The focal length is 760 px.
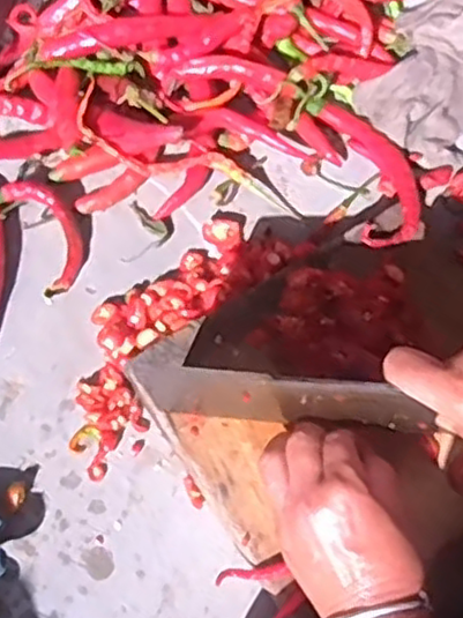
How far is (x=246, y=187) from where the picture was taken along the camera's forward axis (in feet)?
1.930

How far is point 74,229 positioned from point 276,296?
159 millimetres

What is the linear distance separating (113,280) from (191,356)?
0.096 metres

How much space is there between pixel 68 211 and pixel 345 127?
0.230 meters

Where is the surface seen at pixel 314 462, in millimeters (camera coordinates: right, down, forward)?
(46, 86, 427)

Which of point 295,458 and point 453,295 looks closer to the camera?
point 295,458

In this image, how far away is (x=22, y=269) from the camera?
0.562 metres

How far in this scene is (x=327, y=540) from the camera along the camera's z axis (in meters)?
0.407

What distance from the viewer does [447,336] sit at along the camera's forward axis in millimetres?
534

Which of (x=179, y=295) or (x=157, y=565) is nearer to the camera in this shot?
(x=157, y=565)

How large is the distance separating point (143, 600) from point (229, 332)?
0.601 ft

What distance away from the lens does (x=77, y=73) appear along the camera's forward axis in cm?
59.5

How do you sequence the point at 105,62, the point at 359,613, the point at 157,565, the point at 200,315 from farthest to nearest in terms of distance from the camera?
1. the point at 105,62
2. the point at 200,315
3. the point at 157,565
4. the point at 359,613

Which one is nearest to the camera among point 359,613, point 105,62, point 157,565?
point 359,613

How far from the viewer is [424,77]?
624 mm

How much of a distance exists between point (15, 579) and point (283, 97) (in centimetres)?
39.8

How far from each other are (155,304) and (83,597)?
203 millimetres

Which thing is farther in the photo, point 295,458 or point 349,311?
point 349,311

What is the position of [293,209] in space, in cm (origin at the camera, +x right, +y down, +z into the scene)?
(4.7, -7.6, 60.2)

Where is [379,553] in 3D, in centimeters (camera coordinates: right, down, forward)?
(7.7, 12.9, 40.2)

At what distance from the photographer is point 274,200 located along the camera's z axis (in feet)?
1.956

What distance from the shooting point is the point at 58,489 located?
0.493 metres

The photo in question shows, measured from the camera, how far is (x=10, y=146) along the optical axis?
59.2cm
